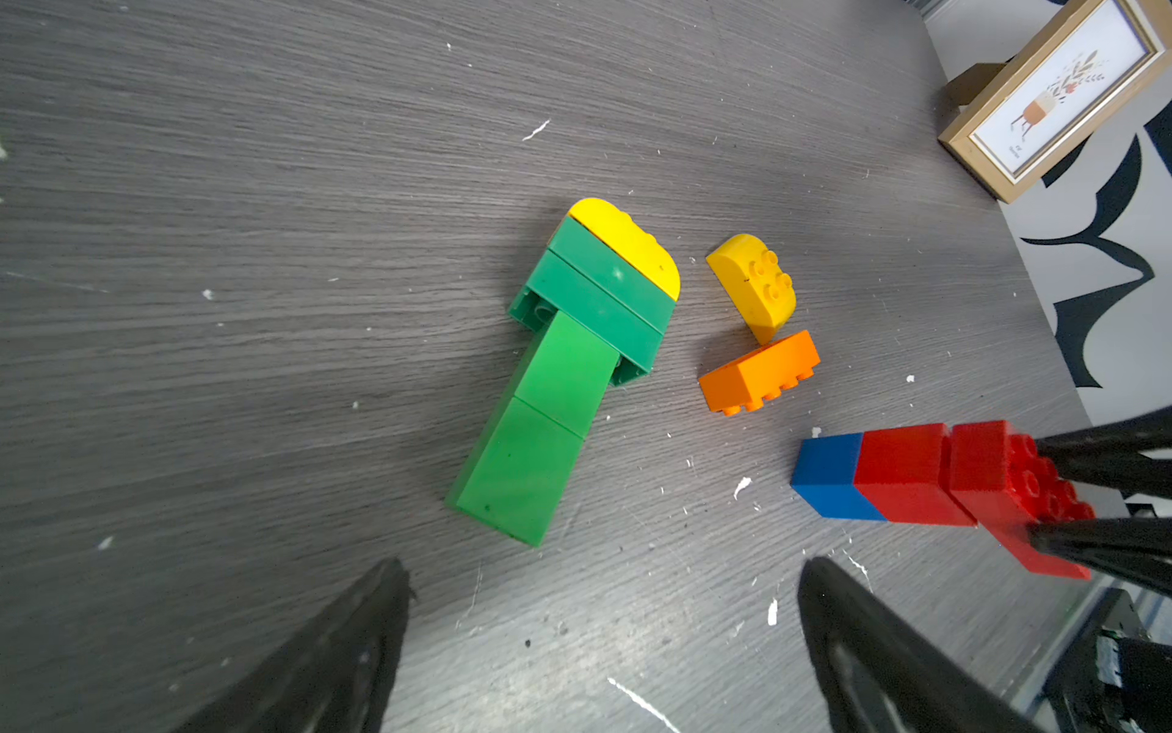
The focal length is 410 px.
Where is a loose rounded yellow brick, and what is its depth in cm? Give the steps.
Location: (754, 286)
Edges: (729, 239), (784, 324)
Apparent span = sqrt((784 - 729)^2 + (324 - 239)^2) = 101 px
Actual span: about 5.8 cm
Distance = focal length * actual span / apparent span = 410 * 5.8 / 101 = 23.5 cm
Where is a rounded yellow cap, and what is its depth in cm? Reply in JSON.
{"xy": [624, 248], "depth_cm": 18.4}
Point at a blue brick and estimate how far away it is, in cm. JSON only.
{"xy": [824, 475], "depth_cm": 22.5}
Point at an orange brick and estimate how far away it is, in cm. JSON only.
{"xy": [757, 374], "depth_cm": 20.4}
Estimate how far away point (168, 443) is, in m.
0.125
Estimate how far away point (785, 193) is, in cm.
31.5
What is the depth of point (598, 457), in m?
0.188
